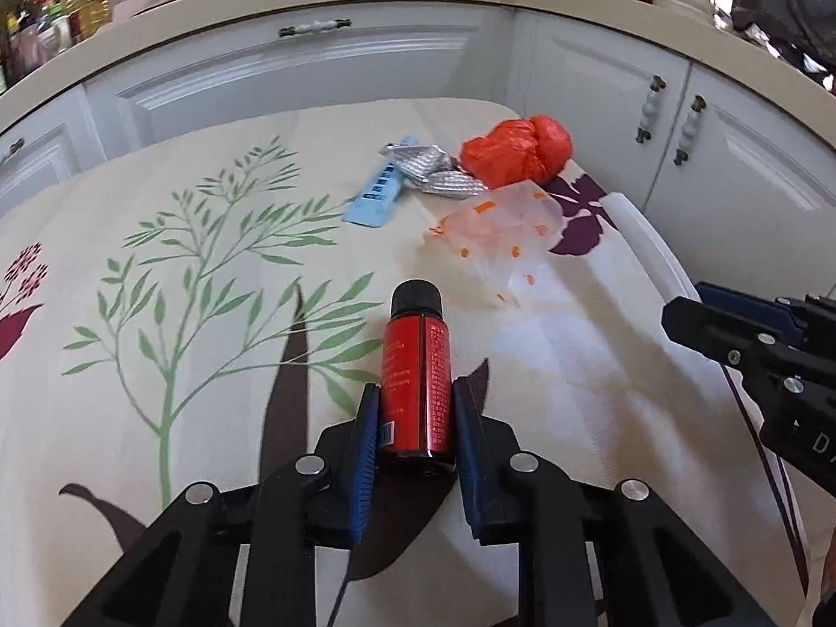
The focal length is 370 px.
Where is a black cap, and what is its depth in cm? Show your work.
Location: (411, 296)
Opposite edges: (392, 298), (440, 299)
Apparent size = sqrt((440 - 392)^2 + (299 - 298)^2) = 48 px
Physical size: about 1.8 cm
Depth = focal length * physical size / apparent size = 370 * 1.8 / 48 = 13.9 cm
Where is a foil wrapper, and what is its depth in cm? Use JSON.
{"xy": [428, 169], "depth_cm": 20.6}
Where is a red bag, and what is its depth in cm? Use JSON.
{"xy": [518, 149], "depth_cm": 18.2}
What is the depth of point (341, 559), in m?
0.091
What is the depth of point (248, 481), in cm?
10.5
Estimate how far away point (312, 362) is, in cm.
13.9
